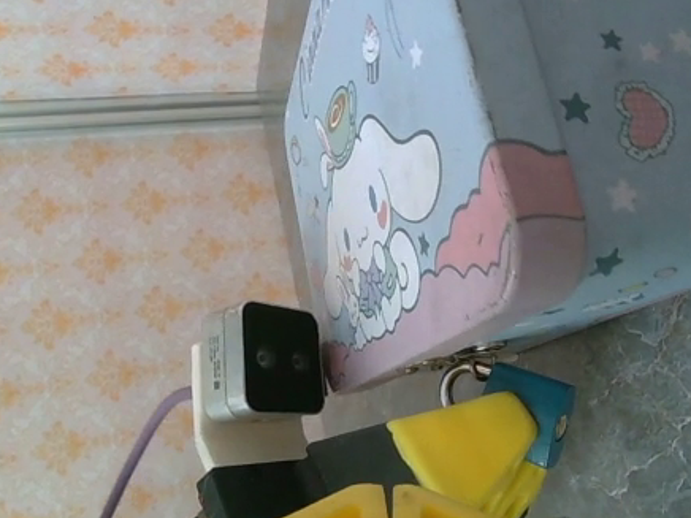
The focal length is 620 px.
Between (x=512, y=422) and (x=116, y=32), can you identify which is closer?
(x=512, y=422)

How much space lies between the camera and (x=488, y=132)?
11.1 cm

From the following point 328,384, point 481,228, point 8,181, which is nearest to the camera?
point 481,228

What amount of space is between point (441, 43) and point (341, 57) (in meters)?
0.069

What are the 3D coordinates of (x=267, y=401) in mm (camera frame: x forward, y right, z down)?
(219, -27, 50)

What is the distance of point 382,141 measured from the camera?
0.164m

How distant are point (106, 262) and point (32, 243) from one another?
3.41 inches

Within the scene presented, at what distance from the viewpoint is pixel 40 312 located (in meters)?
0.748

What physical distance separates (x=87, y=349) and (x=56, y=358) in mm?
35

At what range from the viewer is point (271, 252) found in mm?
828

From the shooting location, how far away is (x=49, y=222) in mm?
783

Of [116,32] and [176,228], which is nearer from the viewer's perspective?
[116,32]

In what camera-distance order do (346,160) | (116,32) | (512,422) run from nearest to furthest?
1. (512,422)
2. (346,160)
3. (116,32)

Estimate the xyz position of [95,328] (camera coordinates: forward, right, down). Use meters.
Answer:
(0.755, -0.294, 0.083)

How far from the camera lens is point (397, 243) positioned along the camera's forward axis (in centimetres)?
16.3

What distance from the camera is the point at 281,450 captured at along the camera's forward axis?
0.224m

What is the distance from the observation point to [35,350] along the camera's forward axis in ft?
2.408

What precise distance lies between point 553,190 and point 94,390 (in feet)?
2.370

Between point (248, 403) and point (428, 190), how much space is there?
4.36 inches

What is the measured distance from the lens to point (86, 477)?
2.303ft

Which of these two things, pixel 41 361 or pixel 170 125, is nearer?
pixel 41 361

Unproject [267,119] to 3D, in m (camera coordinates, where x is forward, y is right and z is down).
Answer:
(0.781, -0.095, -0.171)

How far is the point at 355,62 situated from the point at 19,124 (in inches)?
29.12
